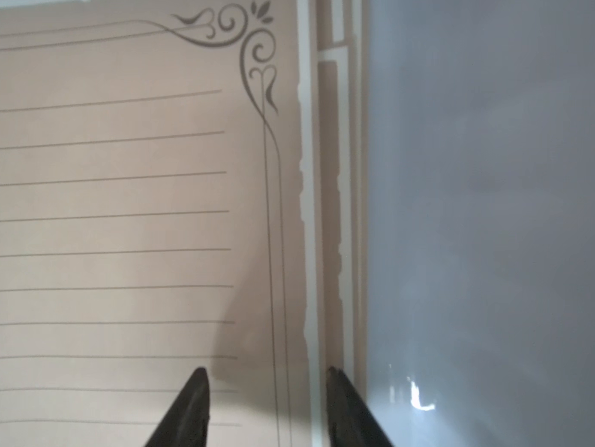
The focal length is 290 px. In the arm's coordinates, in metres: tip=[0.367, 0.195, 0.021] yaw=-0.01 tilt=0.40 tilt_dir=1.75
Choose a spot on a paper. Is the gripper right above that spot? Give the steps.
Paper: pixel (91, 235)
Spot straight below the gripper: (269, 371)
Gap right in the image: about -0.062 m
Gap up in the image: about 0.043 m
Image right, in the arm's axes = (cos(yaw), sin(yaw)) = (cos(-0.01), sin(-0.01)) = (1.000, -0.010)
Image up, in the arm's axes = (-sin(yaw), cos(yaw)) = (0.010, 1.000)
Move = gap right * image right + gap up * image up = -0.062 * (1.000, -0.010) + 0.043 * (0.010, 1.000) = (-0.062, 0.044) m
Target = tip + move = (0.367, 0.195) + (-0.062, 0.044) = (0.305, 0.239) m
Length of the move = sqrt((-0.062)^2 + 0.044^2) = 0.076 m
Lined up (within 0.02 m)? 0.076 >= 0.02, so no
